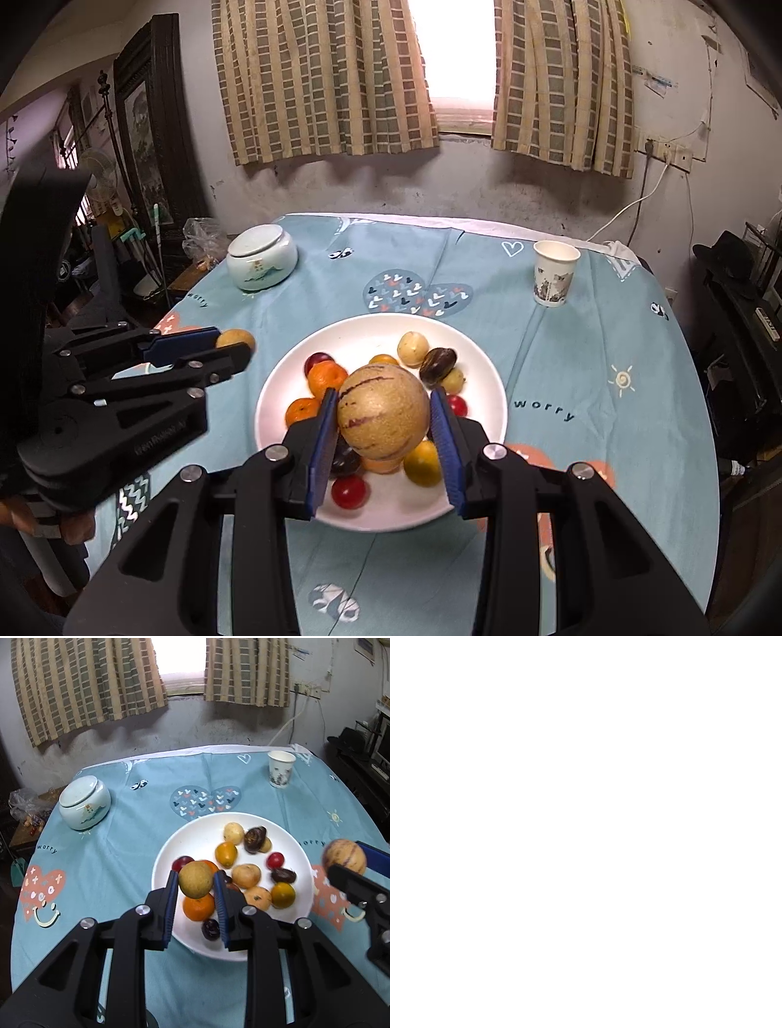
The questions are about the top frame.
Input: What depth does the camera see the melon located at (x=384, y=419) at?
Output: ~10.3 centimeters
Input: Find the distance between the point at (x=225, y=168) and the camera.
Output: ~122.5 centimeters
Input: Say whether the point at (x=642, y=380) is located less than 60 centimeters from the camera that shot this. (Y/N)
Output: Y
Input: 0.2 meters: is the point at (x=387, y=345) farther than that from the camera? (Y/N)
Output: Y
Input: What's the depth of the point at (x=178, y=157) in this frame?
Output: ~108.5 centimeters
